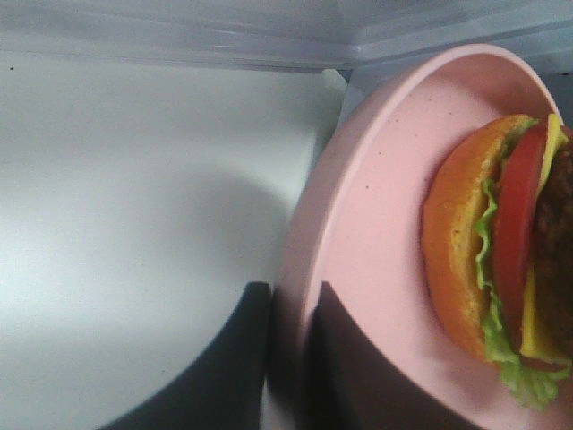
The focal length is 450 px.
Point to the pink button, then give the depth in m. I'd need a view that shows the pink button, and this one doesn't.
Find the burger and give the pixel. [501, 260]
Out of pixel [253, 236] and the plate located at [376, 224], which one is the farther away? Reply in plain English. Of pixel [253, 236] and the plate located at [376, 224], the more distant from the viewpoint is pixel [253, 236].
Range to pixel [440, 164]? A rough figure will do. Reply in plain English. Pixel [440, 164] has a depth from the camera of 0.17 metres.
